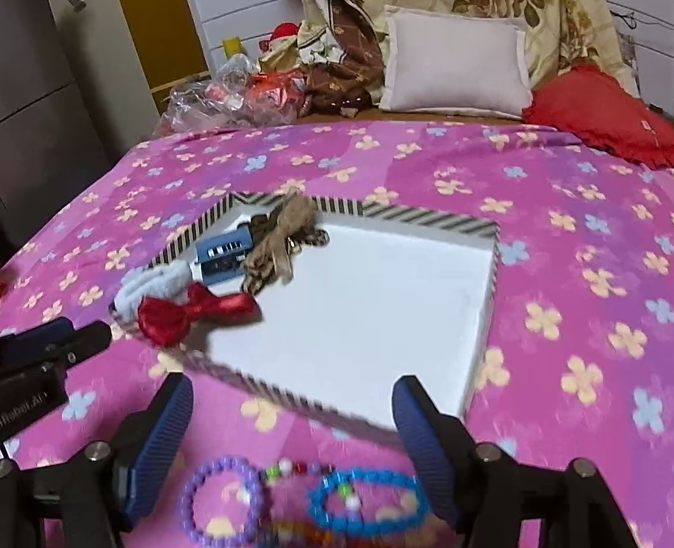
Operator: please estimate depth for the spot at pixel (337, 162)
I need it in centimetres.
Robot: 55.7 cm
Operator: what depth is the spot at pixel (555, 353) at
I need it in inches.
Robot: 9.5 in
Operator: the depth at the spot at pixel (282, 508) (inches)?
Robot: 7.3 in
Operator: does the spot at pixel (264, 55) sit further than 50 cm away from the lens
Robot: Yes
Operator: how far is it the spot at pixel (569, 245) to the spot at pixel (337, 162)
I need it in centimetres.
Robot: 36.9 cm
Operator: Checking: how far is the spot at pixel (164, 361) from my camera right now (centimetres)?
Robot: 28.9 cm
